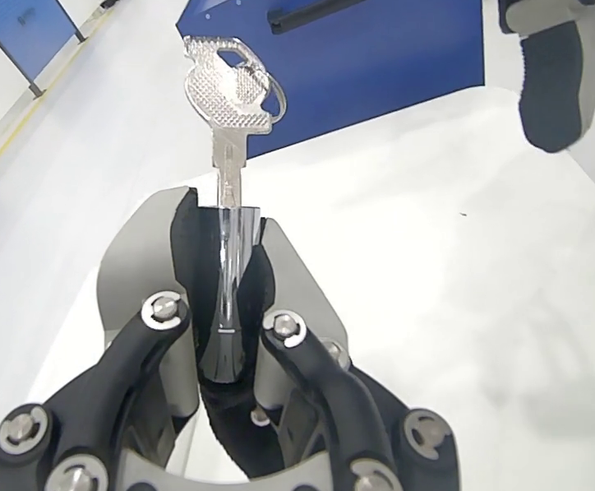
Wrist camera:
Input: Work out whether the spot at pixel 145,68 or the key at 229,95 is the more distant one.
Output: The spot at pixel 145,68
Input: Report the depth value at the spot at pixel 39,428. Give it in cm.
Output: Approx. 6.2 centimeters
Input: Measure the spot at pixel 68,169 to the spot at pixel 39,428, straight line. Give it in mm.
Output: Approx. 2674 millimeters
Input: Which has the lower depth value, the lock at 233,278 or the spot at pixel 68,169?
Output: The lock at 233,278
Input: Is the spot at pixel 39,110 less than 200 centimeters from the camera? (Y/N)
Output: N
